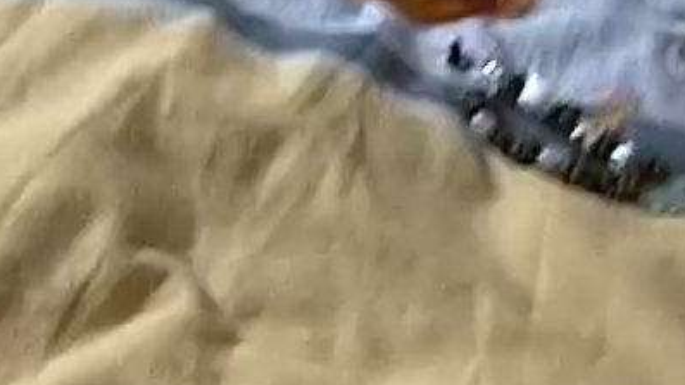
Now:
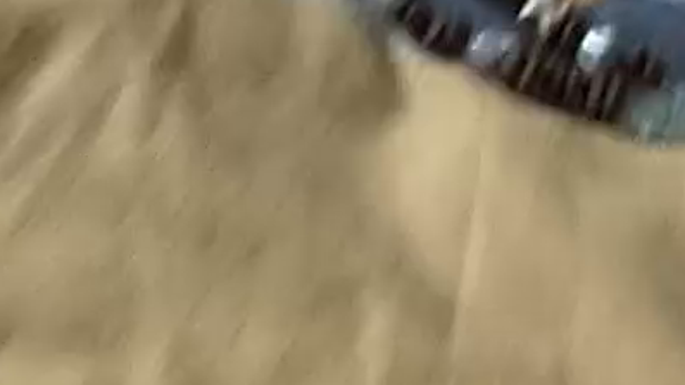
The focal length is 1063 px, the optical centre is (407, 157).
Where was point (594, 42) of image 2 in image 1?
[620, 152]
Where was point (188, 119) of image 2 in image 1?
[367, 191]
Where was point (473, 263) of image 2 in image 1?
[544, 276]
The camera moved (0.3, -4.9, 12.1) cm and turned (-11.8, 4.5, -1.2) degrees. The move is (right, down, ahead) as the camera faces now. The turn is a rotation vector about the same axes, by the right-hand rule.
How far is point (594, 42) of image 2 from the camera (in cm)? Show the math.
Match in image 1: (620, 152)
Lens distortion: small
With the camera's turn undone = (620, 152) rotated by (11.8, -4.5, 1.2) degrees = (540, -65)
Disparity in y = -65 - 42 = -107 px
Pixels from centre = -65 - 157 = -222 px
Depth = (focal length × move down - pixels from centre × move ahead) / disparity = (1063 × (-4.9) - (-222) × 12.1) / (-107) = (-5208.7 - (-2686.2)) / (-107) = -2522.5 / (-107) = 23.6 cm
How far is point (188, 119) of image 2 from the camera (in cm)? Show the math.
Match in image 1: (367, 191)
Lens distortion: small
With the camera's turn undone = (367, 191) rotated by (11.8, -4.5, 1.2) degrees = (283, -32)
Disparity in y = -32 - 119 = -151 px
Pixels from centre = -32 - 157 = -189 px
Depth = (focal length × move down - pixels from centre × move ahead) / disparity = (1063 × (-4.9) - (-189) × 12.1) / (-151) = (-5208.7 - (-2286.9)) / (-151) = -2921.8 / (-151) = 19.3 cm
